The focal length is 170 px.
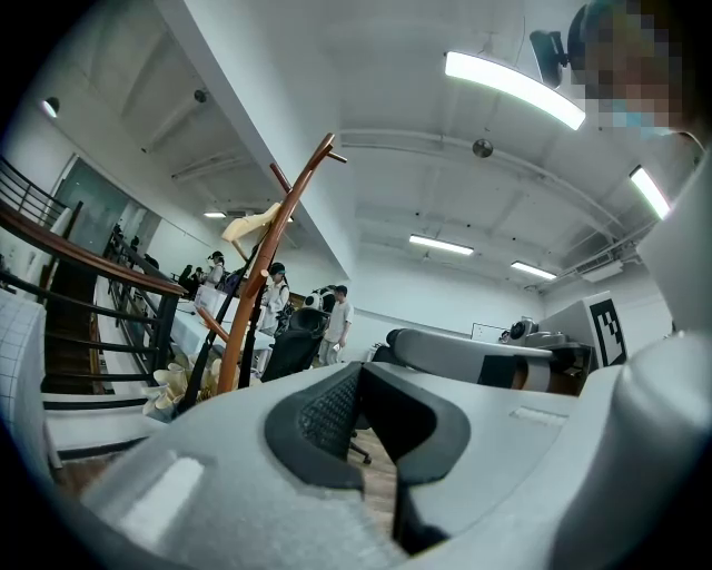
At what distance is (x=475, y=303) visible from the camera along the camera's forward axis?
11.659ft

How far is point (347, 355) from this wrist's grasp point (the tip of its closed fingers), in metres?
3.892

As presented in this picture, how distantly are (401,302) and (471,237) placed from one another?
2121mm

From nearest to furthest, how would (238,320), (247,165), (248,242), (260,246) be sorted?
(238,320) < (260,246) < (247,165) < (248,242)

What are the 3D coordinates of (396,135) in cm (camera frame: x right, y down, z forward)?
(51.0, -191.2, 173.9)

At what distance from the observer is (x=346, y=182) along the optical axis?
2535 millimetres

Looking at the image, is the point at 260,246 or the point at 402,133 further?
the point at 402,133

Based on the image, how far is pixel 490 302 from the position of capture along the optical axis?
349.3 centimetres

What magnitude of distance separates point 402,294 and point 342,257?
1699 millimetres

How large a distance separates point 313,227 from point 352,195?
134.7 cm

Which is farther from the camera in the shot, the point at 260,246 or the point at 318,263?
the point at 318,263

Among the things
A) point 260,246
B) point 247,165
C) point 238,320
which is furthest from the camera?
point 247,165

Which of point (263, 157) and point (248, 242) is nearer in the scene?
point (263, 157)

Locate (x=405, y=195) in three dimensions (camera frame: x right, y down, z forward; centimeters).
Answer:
(86.1, -155.8, 274.7)

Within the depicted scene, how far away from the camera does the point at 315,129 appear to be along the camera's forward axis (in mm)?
1403

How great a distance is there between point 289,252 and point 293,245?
0.214 m

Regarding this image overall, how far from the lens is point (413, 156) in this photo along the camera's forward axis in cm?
195.6

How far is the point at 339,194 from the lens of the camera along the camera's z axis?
2.451 m

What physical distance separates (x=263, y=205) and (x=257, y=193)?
36.8cm

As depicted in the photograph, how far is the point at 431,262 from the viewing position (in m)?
4.017

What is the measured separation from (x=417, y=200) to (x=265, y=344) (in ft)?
10.366

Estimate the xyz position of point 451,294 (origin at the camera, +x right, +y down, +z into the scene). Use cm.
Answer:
(224.5, 28.8, 371.3)

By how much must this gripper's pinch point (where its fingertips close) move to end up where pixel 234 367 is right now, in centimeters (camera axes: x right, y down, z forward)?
(-27.6, 13.3, 18.5)

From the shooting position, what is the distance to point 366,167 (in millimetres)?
2395

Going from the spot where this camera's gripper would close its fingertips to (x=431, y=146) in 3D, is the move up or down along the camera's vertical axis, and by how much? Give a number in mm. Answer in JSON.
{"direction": "up", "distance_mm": 1849}

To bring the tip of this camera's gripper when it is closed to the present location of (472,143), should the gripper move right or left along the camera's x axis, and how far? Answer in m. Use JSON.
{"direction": "right", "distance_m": 1.413}

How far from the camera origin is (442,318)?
3591mm
